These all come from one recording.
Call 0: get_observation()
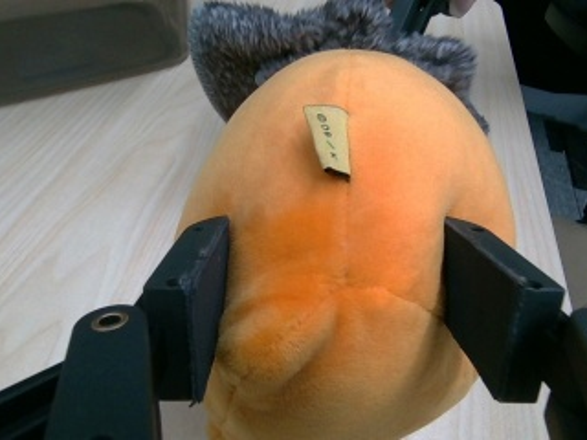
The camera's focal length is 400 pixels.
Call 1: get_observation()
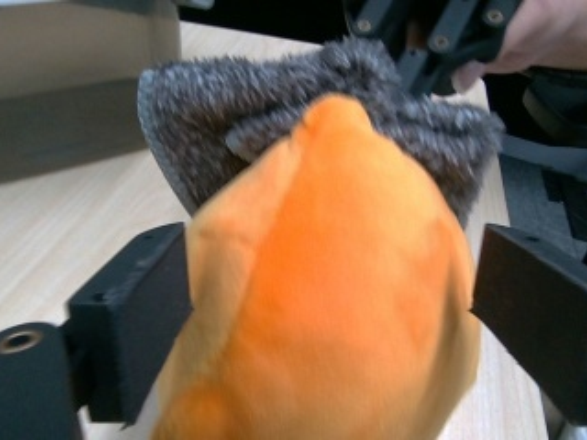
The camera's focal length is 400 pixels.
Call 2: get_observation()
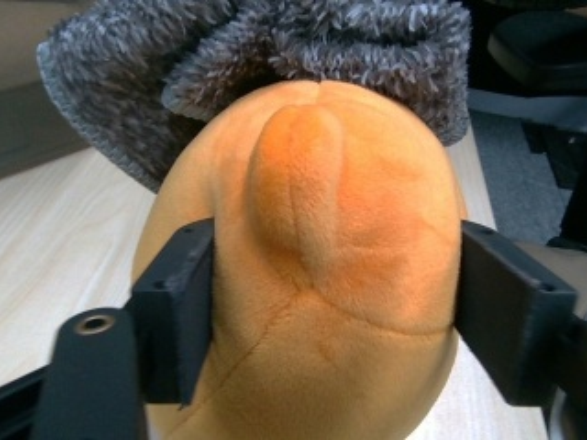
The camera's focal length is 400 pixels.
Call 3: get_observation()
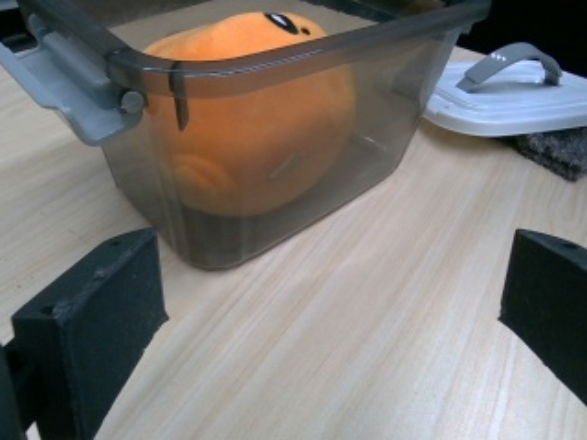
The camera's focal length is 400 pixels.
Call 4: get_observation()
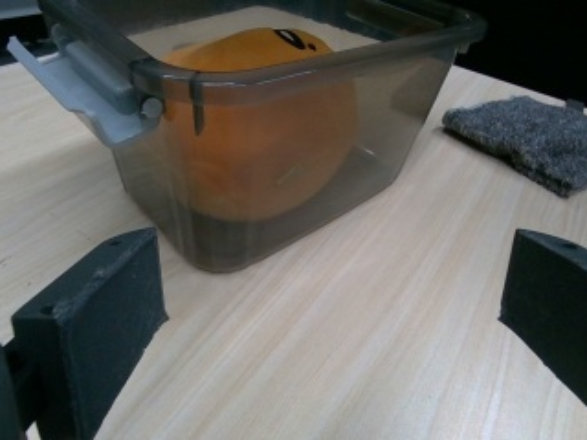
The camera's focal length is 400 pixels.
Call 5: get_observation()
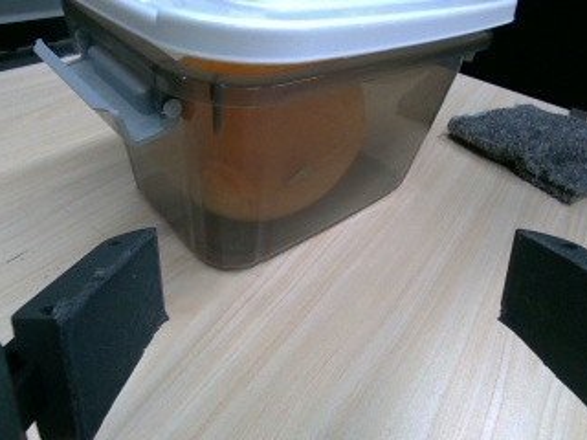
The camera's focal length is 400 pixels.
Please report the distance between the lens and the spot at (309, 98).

16.9 cm

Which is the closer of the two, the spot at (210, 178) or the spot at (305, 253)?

the spot at (210, 178)

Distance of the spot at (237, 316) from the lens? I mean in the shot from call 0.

8.4 cm

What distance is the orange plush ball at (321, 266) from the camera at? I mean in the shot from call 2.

7.6 cm

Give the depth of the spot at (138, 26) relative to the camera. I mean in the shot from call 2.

10.8 cm

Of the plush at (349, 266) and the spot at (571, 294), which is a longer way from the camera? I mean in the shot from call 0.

the spot at (571, 294)

